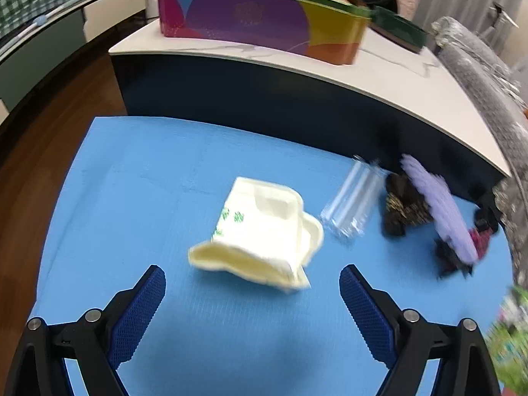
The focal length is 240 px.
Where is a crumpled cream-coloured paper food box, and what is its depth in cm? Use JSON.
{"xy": [257, 236], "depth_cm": 21.5}
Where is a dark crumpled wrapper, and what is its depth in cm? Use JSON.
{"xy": [402, 207], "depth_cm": 22.0}
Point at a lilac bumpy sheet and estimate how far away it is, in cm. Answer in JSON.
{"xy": [441, 207], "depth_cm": 15.8}
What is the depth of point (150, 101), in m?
0.270
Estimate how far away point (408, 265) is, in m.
0.215
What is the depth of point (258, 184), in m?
0.230
